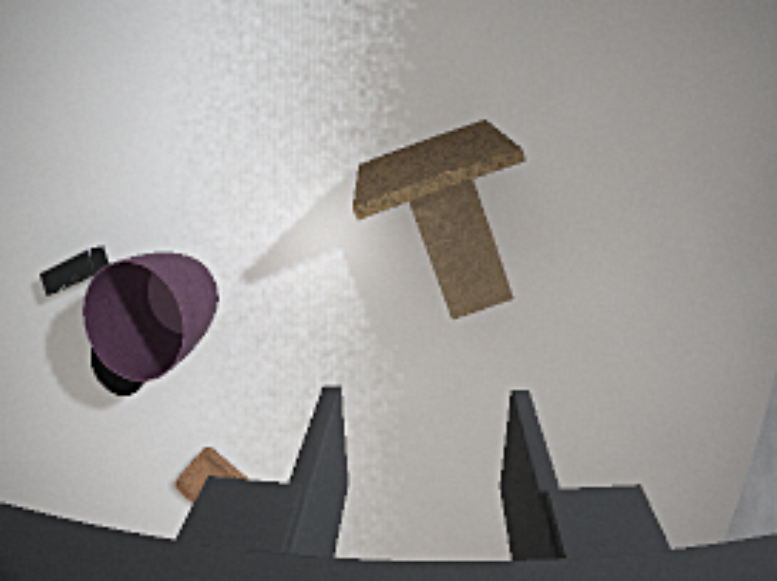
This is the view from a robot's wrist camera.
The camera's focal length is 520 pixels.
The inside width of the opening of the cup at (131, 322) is 81 mm.
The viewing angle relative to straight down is 13 degrees.
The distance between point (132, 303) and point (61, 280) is 74 mm.
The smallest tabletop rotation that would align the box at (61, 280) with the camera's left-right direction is 17 degrees.
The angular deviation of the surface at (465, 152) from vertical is 17 degrees.
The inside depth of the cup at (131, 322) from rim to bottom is 79 mm.
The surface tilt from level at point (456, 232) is 0 degrees.
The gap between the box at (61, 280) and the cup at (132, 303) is 34 mm.
